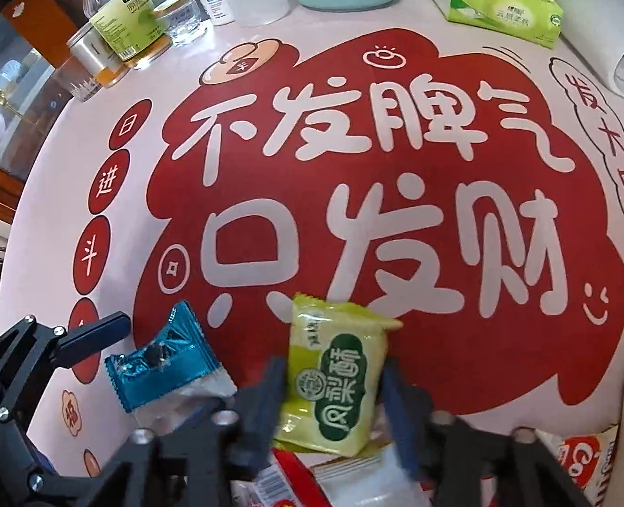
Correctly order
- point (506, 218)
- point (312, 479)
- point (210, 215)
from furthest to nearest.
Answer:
point (210, 215), point (506, 218), point (312, 479)

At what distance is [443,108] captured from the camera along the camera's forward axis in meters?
0.157

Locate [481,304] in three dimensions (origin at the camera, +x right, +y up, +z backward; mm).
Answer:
(81, -23, -119)

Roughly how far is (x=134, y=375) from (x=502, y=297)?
19.0cm

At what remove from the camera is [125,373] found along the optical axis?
0.388 ft

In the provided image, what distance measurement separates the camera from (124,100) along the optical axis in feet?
0.801

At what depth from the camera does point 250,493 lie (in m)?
0.103

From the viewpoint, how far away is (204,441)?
0.062m

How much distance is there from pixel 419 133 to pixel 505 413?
16.1 cm

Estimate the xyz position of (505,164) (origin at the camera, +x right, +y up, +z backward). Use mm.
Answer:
(113, 57, -138)

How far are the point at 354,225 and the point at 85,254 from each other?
21.0cm

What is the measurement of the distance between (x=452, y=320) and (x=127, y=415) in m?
0.200

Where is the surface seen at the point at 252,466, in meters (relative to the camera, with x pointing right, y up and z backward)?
(-0.017, -0.055, -0.059)

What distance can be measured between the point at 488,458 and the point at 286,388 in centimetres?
8.0

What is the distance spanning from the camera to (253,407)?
0.081 meters

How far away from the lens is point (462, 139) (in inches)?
5.80

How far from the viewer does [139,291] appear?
0.157m

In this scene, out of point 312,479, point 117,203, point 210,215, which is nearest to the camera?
point 312,479

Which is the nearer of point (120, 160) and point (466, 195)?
point (466, 195)

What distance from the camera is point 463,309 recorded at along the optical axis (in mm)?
120

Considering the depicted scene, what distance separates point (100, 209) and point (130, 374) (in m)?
0.150

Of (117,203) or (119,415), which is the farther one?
(117,203)
